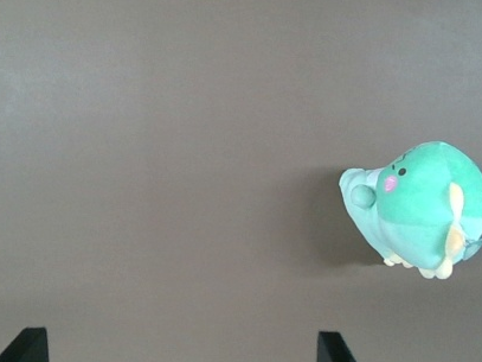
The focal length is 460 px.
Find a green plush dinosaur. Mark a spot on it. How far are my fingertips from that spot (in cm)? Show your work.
Where the fingertips would meet: at (187, 342), depth ≈ 16.4 cm
Green plush dinosaur: at (421, 208), depth ≈ 42.8 cm
Ahead = object depth - fingertip depth = 42.8 - 16.4 = 26.4 cm
Right of the fingertips ≈ 20.2 cm
Down from the fingertips ≈ -2.9 cm
Distance = √(ahead² + right² + down²) = √(26.4² + 20.2² + (-2.9)²) = 33.4 cm
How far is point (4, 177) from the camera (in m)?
0.613
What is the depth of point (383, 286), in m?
0.613
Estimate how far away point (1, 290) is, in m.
0.627
